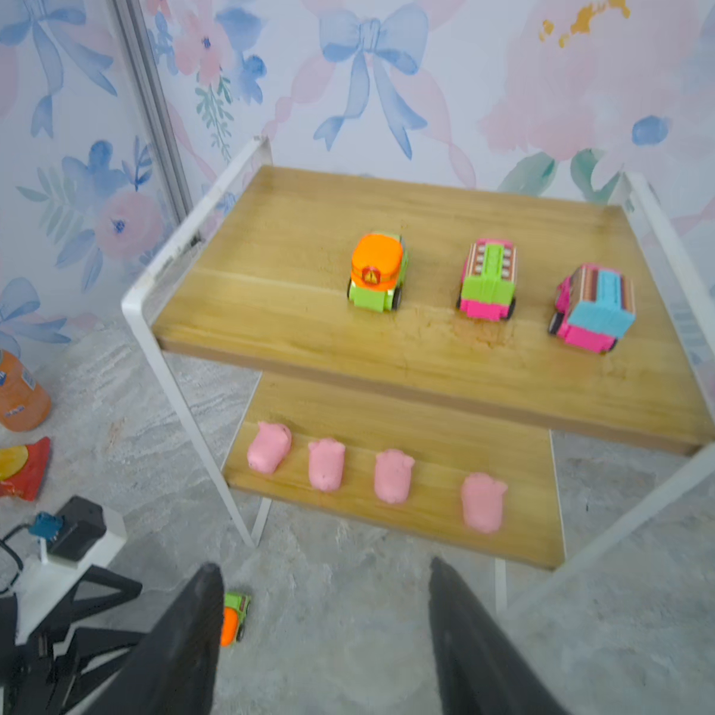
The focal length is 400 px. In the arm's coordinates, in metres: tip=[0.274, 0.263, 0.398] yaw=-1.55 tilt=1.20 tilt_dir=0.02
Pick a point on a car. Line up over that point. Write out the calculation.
Car: at (381, 251)
Spot straight below the gripper: (323, 704)
Offset right in the image ≈ 0.032 m
Offset up in the image ≈ 0.156 m
Image right, in the arm's axes = (cos(yaw), sin(yaw)) = (cos(-1.55), sin(-1.55)) = (0.021, -1.000)
Image up, in the arm's axes = (-sin(yaw), cos(yaw)) = (1.000, 0.021)
Move = offset right · image right + offset up · image up = 0.032 · (0.021, -1.000) + 0.156 · (1.000, 0.021) = (0.157, -0.029) m
Goal = tip + move = (0.274, 0.263) + (0.157, -0.029) = (0.431, 0.234) m
Length of the move = √(0.157² + (-0.029)²) = 0.160 m
Lined up before moving (within 0.02 m)? 0.160 ≥ 0.02, so no
